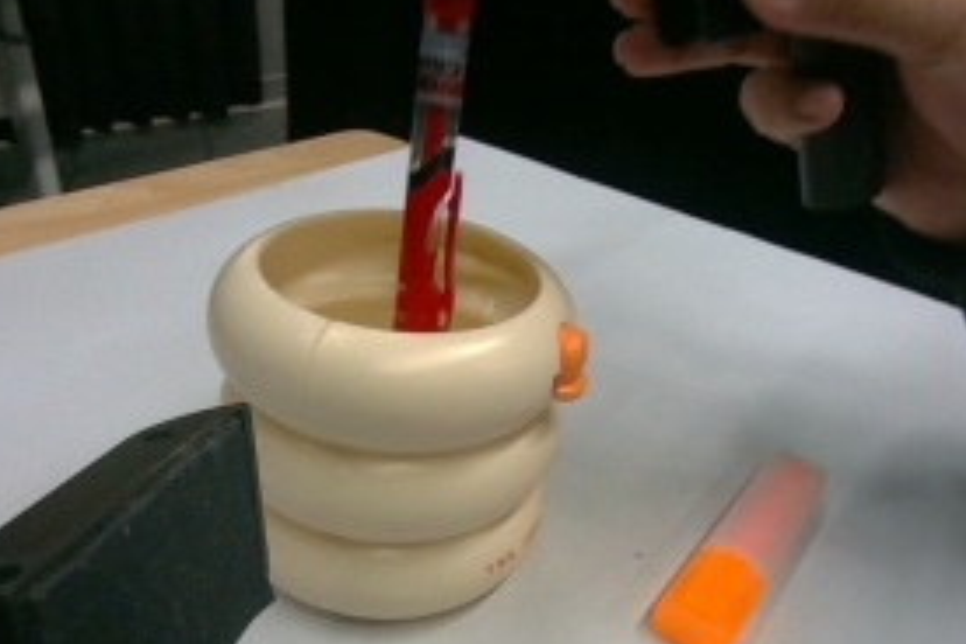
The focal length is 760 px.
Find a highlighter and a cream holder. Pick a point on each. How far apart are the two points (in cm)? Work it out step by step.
Highlighter: at (747, 554), depth ≈ 26.3 cm
Cream holder: at (407, 428), depth ≈ 18.7 cm
Gap across the image ≈ 11.2 cm
Depth gap = 26.3 - 18.7 = 7.6 cm
Straight-line distance = √(gap across the image² + depth gap²) = √(11.2² + 7.6²) = 13.5 cm
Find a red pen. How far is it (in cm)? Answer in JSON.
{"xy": [432, 204], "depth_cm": 20.0}
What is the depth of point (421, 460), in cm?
19.8
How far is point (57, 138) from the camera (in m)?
2.06
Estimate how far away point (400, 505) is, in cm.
20.1
